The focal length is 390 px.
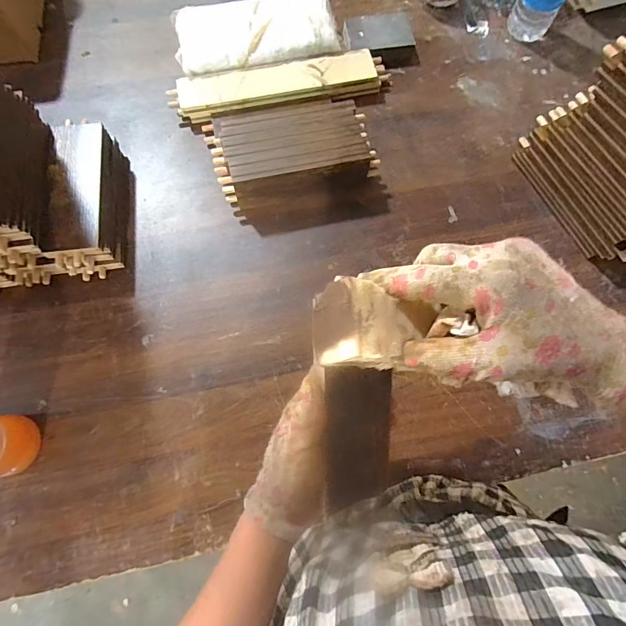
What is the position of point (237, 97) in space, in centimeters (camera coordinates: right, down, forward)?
(-10.7, -30.4, 54.2)

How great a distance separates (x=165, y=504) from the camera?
1.415ft

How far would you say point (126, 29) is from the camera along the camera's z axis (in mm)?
594

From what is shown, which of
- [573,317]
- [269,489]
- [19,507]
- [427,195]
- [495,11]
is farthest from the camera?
[495,11]

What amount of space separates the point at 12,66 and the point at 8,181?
28.1cm

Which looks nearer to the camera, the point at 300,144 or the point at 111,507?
the point at 111,507

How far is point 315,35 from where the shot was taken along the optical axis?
1.775 ft

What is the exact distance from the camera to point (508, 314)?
21.3 cm

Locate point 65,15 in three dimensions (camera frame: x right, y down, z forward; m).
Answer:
(-0.390, -0.470, 0.600)

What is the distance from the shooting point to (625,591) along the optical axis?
19.2 cm

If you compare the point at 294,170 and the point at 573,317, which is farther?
the point at 294,170

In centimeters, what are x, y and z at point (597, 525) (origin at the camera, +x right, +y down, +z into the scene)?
(81.6, 60.7, 115.6)

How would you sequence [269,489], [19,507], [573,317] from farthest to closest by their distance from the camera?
[19,507]
[269,489]
[573,317]

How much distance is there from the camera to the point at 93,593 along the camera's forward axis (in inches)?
42.54

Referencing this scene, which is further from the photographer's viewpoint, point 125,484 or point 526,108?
point 526,108

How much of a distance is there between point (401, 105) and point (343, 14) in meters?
0.200

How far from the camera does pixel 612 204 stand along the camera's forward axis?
0.462 m

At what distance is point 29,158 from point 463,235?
0.539m

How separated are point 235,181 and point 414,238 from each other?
24.3 cm

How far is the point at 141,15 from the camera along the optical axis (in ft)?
1.977

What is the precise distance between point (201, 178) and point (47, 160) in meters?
0.183

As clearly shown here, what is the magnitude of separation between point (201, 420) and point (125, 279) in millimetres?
206

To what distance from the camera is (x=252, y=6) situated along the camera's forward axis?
0.537 meters
